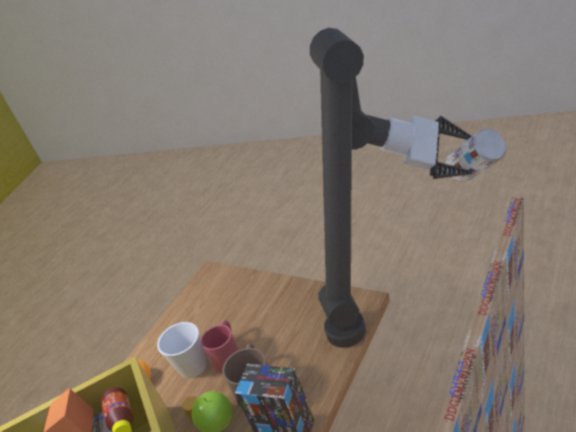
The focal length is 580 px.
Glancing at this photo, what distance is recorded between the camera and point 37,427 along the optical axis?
43.52 inches

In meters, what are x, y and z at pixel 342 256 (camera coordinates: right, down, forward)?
(0.106, 0.078, 1.119)

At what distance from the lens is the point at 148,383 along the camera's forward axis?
3.689 ft

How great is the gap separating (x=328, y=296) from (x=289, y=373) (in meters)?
0.219

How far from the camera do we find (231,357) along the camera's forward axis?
3.911ft

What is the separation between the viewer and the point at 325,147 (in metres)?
1.000

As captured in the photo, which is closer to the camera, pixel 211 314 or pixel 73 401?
pixel 73 401

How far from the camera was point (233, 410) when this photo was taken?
3.896 feet

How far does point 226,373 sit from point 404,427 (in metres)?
0.867

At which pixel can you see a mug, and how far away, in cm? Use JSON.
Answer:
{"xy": [217, 340], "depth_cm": 130.1}

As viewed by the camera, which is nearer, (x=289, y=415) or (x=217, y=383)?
(x=289, y=415)

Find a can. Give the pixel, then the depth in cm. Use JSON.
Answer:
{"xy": [477, 153], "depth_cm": 104.1}

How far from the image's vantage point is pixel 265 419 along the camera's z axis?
1.045 m

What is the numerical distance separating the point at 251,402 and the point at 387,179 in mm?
2020

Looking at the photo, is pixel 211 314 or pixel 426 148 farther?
pixel 211 314

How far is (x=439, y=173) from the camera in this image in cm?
107.6

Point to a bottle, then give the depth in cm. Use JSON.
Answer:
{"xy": [117, 410], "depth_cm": 105.3}

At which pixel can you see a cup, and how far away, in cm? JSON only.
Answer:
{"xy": [180, 342], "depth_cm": 131.0}

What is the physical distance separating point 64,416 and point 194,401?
26.5 centimetres

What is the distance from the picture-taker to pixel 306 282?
1437 millimetres

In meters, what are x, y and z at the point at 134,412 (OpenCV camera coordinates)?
(-0.312, 0.400, 1.190)
